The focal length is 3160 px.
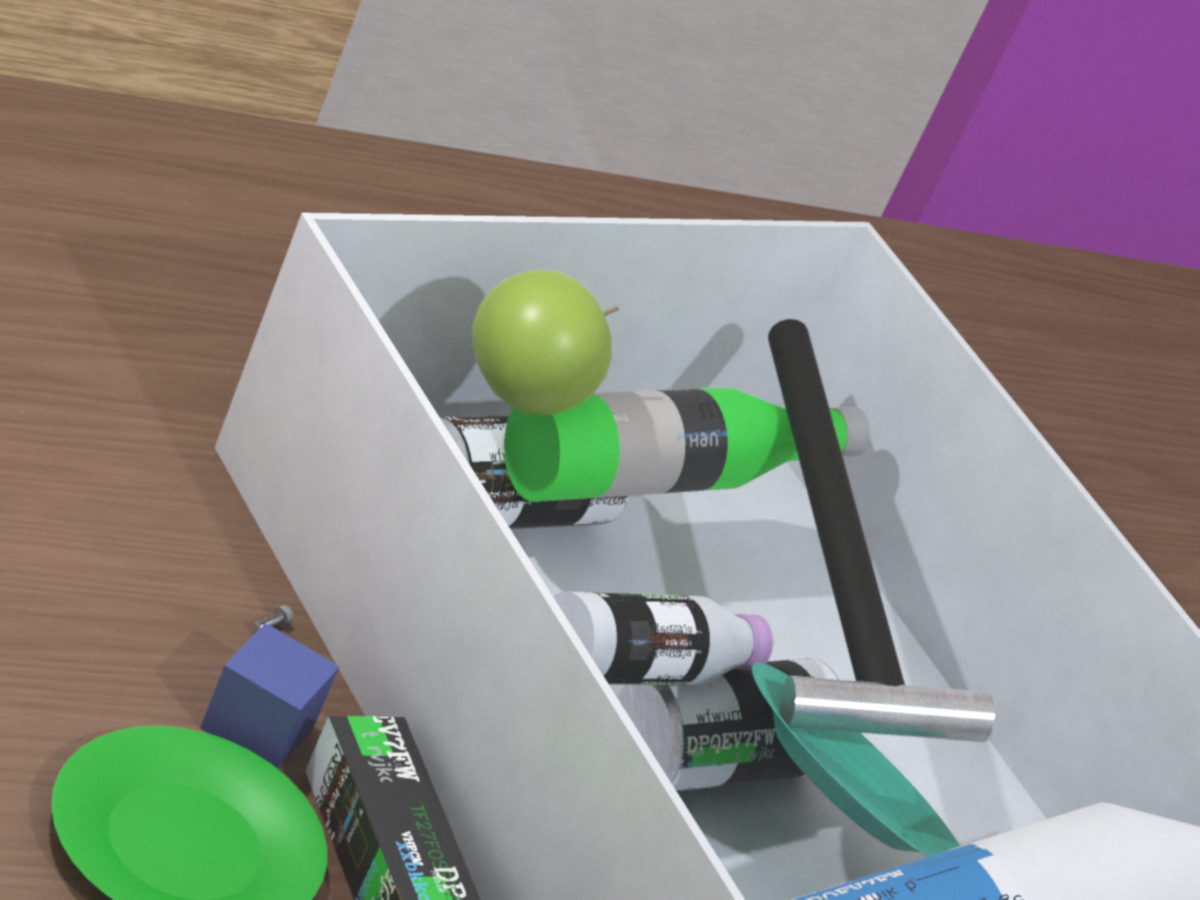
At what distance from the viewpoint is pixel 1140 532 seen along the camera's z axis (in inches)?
83.72

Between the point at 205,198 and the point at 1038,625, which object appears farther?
the point at 205,198

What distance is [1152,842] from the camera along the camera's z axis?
5.144 ft

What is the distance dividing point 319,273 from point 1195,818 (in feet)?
1.855

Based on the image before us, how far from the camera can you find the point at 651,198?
7.351 feet

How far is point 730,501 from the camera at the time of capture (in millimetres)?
1975

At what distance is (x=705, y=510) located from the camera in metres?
1.957

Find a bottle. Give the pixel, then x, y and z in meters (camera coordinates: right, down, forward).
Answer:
[658, 443], at (0.033, -0.004, 1.802)

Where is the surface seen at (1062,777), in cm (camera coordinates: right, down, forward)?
(26.7, 18.9, 182.5)

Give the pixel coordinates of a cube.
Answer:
(269, 695)

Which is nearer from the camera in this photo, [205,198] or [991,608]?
[991,608]

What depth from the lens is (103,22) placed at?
9.923ft

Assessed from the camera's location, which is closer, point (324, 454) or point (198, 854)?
point (198, 854)

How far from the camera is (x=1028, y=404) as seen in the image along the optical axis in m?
2.205

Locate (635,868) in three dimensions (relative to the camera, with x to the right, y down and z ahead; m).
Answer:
(0.017, 0.197, 1.490)

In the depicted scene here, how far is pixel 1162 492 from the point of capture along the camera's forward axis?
2.178m

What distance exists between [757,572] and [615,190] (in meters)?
0.409

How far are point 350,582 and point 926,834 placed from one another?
337 mm

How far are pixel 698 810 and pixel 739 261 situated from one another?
0.369 meters
